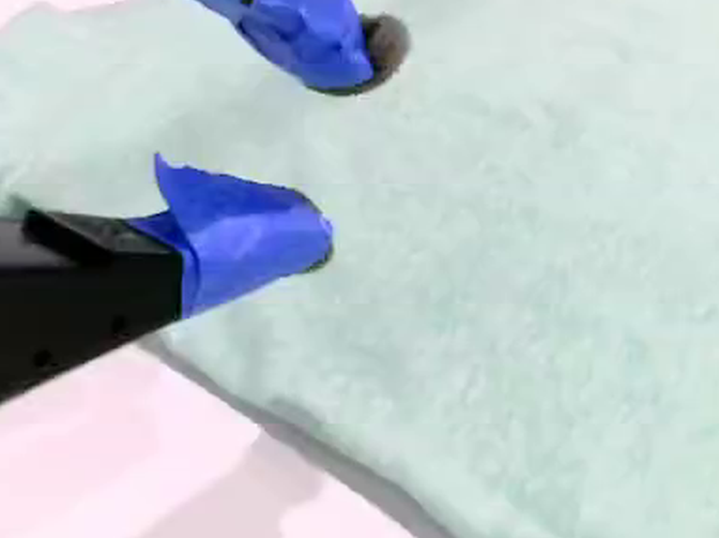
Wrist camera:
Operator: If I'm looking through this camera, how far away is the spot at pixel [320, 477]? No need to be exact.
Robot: 22 centimeters.
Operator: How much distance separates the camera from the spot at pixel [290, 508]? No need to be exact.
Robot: 21 centimeters.
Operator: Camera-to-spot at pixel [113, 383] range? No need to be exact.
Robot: 25 centimeters.
